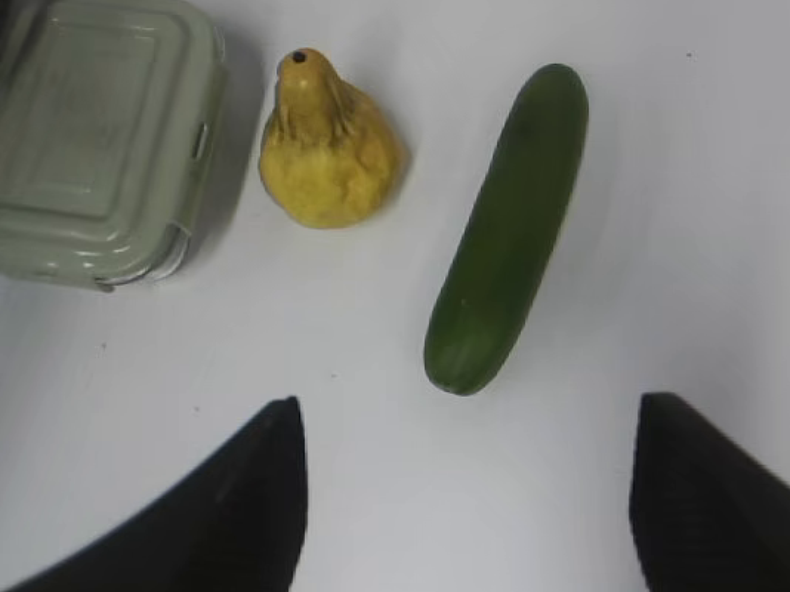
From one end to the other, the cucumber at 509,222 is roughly 0.175 meters.
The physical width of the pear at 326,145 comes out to 0.066 meters.
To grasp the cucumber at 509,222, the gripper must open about 0.043 meters.
